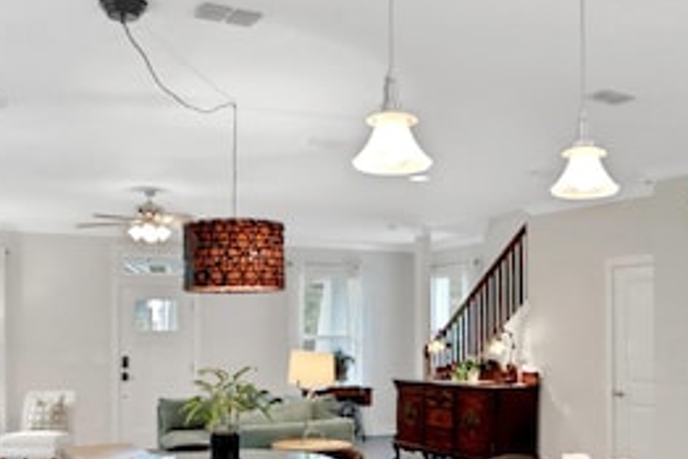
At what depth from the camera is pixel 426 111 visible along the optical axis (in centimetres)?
457

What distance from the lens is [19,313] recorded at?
920 centimetres

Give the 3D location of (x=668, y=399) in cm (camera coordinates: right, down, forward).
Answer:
(230, 121, 568)

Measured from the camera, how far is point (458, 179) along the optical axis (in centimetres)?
649

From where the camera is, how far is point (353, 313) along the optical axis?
10938 millimetres

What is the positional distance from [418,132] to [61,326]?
5.81 m

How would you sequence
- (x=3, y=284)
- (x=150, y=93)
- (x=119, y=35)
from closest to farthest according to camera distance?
(x=119, y=35) < (x=150, y=93) < (x=3, y=284)

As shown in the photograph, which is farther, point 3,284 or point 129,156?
point 3,284

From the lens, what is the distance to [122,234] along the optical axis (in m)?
9.50

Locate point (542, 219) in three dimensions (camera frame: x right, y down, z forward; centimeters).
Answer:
(183, -8, 763)

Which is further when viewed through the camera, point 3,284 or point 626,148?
point 3,284

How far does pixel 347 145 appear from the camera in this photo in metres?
5.35

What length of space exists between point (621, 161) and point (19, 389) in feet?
21.8

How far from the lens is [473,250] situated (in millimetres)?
10124

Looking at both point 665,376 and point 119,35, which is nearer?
point 119,35

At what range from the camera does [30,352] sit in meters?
9.18

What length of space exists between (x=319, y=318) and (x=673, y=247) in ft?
19.0

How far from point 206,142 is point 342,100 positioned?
4.27ft

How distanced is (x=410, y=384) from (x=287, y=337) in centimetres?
247

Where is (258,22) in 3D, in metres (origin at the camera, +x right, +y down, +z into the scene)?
(-0.31, -0.77, 3.36)

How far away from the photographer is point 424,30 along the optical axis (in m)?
3.40

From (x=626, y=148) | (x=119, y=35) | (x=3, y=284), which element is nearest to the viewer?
(x=119, y=35)

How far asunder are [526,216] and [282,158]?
10.3 ft
